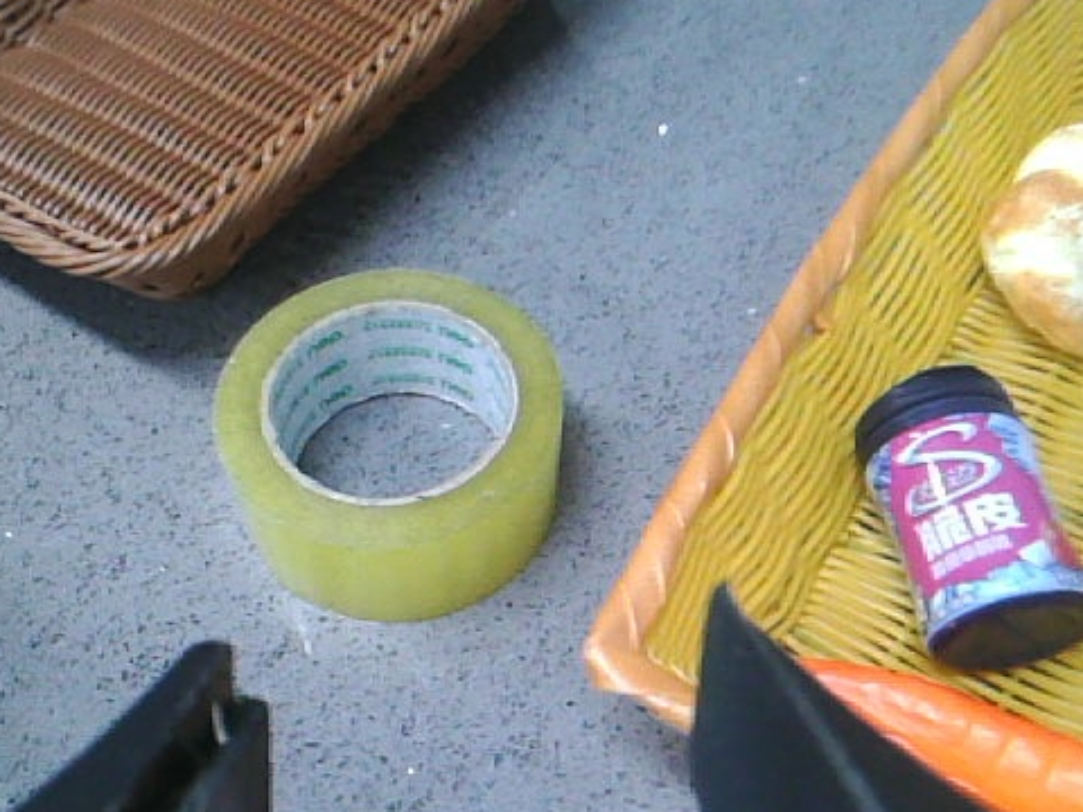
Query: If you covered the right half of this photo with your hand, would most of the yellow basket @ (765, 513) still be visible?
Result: no
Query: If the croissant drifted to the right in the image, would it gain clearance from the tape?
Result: yes
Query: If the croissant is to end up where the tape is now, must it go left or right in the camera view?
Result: left
